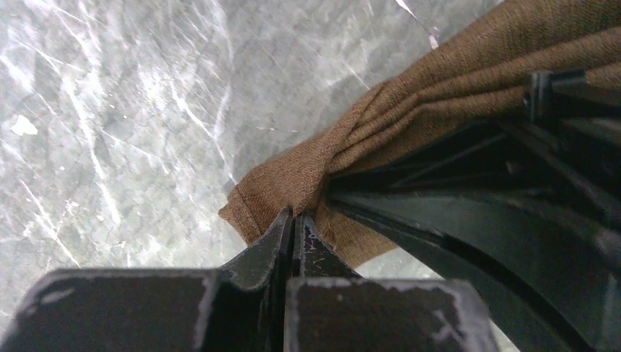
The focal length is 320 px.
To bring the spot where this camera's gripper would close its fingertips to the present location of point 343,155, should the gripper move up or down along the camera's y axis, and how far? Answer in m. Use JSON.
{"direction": "up", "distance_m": 0.028}

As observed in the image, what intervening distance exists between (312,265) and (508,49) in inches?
5.11

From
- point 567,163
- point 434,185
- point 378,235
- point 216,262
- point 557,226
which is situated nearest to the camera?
point 557,226

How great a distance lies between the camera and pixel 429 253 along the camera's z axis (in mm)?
112

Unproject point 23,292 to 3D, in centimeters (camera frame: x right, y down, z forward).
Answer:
(-19.5, 7.8, 21.3)

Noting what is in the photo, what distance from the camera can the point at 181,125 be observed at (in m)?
0.166

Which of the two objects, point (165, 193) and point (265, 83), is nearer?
point (265, 83)

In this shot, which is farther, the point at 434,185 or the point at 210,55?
the point at 210,55

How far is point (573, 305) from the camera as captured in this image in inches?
2.47

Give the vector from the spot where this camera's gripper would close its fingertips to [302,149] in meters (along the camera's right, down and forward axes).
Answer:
(0.002, -0.031, 0.004)

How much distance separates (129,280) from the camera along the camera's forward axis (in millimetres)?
34

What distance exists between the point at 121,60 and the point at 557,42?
0.202 meters

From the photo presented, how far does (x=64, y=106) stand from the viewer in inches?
6.47

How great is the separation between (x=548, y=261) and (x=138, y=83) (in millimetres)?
178

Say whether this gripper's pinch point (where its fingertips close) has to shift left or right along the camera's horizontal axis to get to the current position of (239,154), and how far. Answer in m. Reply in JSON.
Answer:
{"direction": "left", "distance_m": 0.032}

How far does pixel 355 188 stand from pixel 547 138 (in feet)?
0.233

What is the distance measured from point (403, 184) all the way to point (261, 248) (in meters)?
0.067

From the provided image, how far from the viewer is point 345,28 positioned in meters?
0.146

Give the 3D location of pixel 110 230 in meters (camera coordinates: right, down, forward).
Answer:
(-0.122, 0.032, 0.192)

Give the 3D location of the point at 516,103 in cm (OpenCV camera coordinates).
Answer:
(8.5, -3.0, 12.9)

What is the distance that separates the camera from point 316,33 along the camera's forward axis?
0.148 m

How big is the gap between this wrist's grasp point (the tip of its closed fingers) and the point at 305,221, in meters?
0.027

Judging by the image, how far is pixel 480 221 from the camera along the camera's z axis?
8.6 centimetres

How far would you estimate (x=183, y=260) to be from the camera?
19.9 cm

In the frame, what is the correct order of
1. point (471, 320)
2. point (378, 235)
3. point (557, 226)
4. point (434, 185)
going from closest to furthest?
point (471, 320), point (557, 226), point (434, 185), point (378, 235)

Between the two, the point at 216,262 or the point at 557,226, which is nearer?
the point at 557,226

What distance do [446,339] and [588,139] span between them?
75 mm
